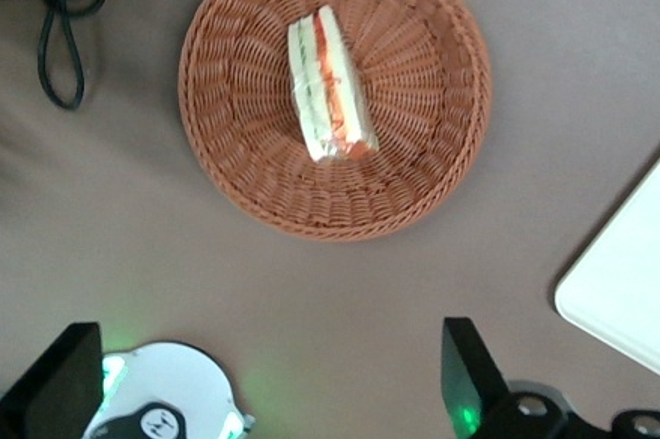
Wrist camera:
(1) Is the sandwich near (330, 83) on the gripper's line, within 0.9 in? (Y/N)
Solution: N.
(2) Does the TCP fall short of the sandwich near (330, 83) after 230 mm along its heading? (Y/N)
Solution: Y.
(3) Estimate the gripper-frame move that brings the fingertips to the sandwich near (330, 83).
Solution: Left: 0.1 in, up: 1.5 in, forward: 14.0 in.
